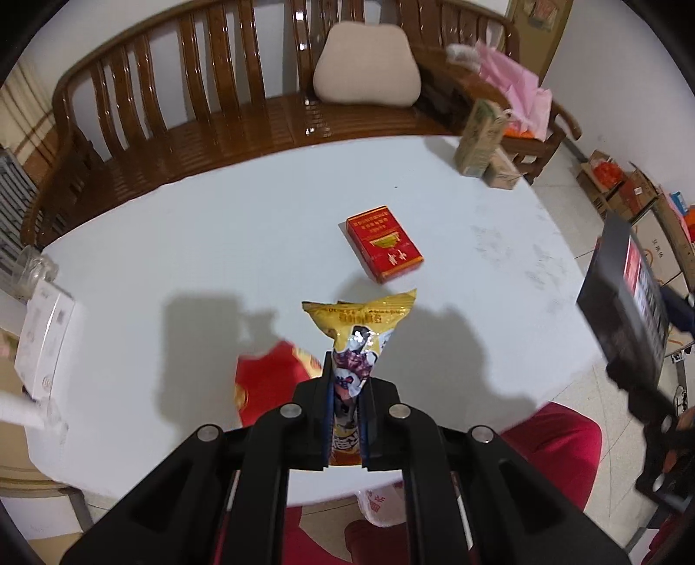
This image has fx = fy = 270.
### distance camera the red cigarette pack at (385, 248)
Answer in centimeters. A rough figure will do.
30 centimeters

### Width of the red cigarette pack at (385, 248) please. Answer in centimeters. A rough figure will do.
6 centimeters

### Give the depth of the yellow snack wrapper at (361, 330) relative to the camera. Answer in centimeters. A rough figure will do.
9 centimeters

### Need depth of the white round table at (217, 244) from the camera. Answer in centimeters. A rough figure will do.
32 centimeters

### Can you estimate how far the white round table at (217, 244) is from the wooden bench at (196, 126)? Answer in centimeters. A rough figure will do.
91 centimeters

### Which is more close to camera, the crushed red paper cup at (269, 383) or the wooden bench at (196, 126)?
The crushed red paper cup

